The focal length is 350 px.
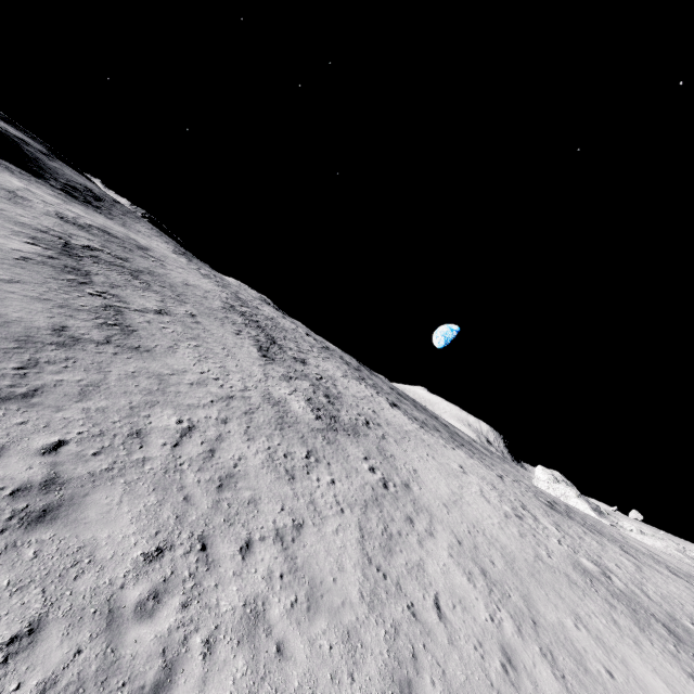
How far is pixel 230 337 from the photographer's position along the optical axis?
85.6 ft

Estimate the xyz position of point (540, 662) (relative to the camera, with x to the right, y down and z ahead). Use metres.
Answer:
(5.46, 8.89, 9.79)

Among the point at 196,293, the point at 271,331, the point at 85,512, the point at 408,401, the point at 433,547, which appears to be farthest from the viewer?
the point at 408,401

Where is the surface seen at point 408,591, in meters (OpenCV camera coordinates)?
(1.76, 7.04, 9.98)

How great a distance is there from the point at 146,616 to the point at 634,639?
1720 cm

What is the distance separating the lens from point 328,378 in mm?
32938

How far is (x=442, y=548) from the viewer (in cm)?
1313

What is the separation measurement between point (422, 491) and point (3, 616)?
15411 millimetres

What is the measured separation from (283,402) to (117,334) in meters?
8.52

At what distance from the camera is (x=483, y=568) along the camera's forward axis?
1310 centimetres

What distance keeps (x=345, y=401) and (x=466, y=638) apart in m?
18.7

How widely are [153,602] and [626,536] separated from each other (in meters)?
44.3

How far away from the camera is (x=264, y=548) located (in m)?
8.82

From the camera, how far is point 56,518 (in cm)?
685

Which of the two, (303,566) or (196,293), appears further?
(196,293)

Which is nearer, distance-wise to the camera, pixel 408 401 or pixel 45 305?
pixel 45 305

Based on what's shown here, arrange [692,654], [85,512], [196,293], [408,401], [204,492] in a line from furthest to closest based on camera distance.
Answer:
[408,401] > [196,293] > [692,654] > [204,492] > [85,512]

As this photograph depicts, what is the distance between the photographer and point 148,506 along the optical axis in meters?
8.20

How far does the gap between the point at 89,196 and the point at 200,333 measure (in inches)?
2576

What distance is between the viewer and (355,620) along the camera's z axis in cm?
818

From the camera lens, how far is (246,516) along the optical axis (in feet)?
31.3

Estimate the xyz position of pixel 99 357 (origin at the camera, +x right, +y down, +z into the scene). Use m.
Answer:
(-9.31, 0.39, 13.04)

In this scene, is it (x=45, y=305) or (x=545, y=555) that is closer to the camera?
(x=45, y=305)
